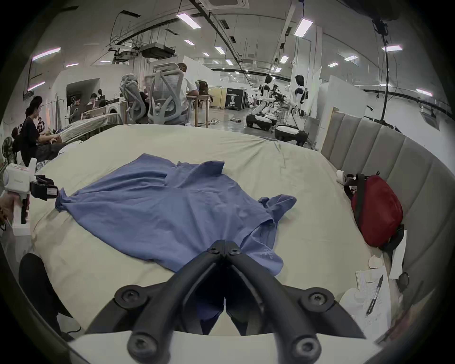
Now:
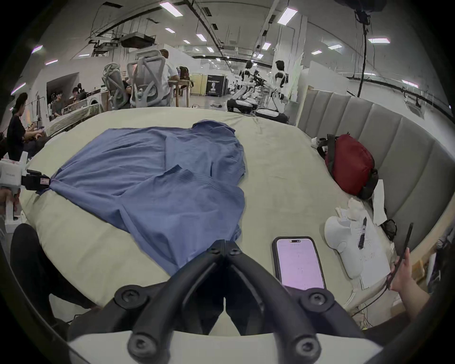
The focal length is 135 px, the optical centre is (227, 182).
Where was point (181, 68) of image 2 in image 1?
[200, 82]
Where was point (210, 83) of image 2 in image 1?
[229, 96]
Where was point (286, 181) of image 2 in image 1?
[311, 243]
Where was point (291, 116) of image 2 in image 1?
[310, 133]
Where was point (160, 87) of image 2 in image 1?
[179, 102]
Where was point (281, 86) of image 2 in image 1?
[301, 102]
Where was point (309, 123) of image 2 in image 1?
[334, 151]
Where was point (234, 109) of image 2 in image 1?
[254, 125]
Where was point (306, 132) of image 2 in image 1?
[331, 160]
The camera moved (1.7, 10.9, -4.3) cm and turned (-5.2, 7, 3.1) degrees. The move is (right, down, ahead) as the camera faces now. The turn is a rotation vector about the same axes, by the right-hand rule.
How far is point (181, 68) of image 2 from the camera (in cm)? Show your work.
Same point in image 1: (200, 82)
Lens distortion: too large to triangulate
Depth ≈ 150.6 cm
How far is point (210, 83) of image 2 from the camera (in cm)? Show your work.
Same point in image 1: (229, 96)
Lens distortion: too large to triangulate
Depth ≈ 575.1 cm
